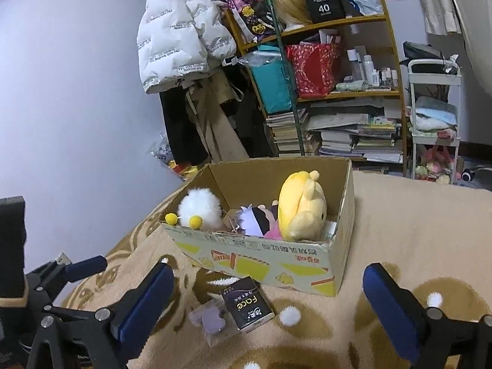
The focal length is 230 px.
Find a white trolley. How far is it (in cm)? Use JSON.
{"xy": [415, 78], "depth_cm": 55.8}
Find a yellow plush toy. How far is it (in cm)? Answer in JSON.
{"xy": [301, 203], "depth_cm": 21.1}
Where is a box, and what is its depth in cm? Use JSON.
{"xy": [310, 267], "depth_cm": 22.8}
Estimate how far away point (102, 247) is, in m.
1.06
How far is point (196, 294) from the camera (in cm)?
32.5
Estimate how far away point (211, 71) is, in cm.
100.4
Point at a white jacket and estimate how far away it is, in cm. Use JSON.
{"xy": [183, 39], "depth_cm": 71.6}
